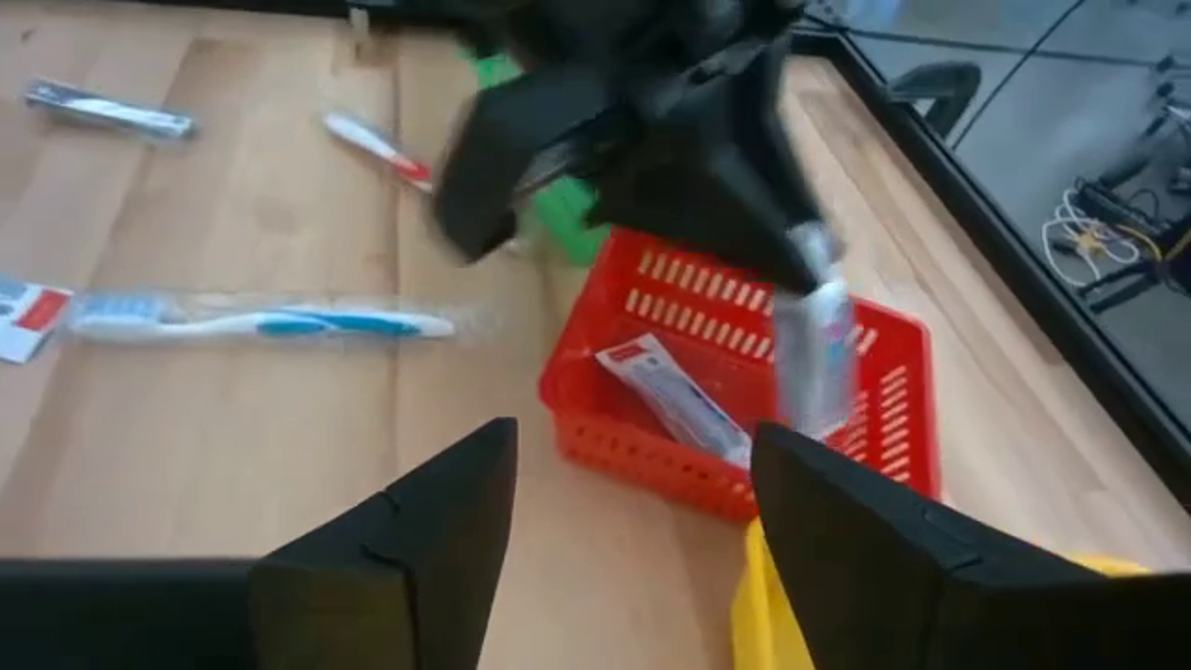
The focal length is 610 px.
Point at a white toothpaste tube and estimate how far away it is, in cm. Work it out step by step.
Pixel: (639, 361)
Edge pixels: (663, 419), (697, 385)
Apparent span = sqrt((697 - 663)^2 + (419 - 385)^2) = 48 px
Physical span: about 2.3 cm
Depth = focal length * physical span / apparent span = 610 * 2.3 / 48 = 29.2 cm
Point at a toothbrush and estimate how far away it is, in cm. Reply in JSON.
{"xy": [125, 322], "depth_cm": 25.9}
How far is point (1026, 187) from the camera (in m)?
2.146
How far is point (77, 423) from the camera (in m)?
0.238
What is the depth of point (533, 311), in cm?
31.4
